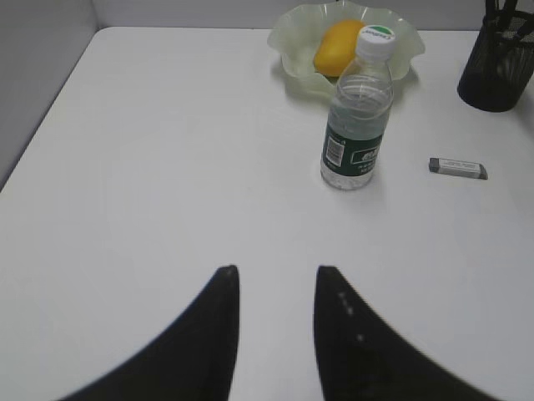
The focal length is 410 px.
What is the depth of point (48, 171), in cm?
47.2
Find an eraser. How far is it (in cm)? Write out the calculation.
Pixel: (442, 166)
Edges: (429, 164), (486, 172)
Size in pixels = √((486 - 429)² + (172 - 164)²) = 58 px
Actual size ≈ 6.3 cm
Depth = focal length × actual size / size in pixels = 410 × 6.3 / 58 = 44.5 cm
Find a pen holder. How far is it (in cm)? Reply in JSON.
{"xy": [497, 73], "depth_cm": 50.5}
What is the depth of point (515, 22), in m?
0.52
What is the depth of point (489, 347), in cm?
34.2
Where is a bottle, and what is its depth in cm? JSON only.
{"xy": [360, 106], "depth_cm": 37.5}
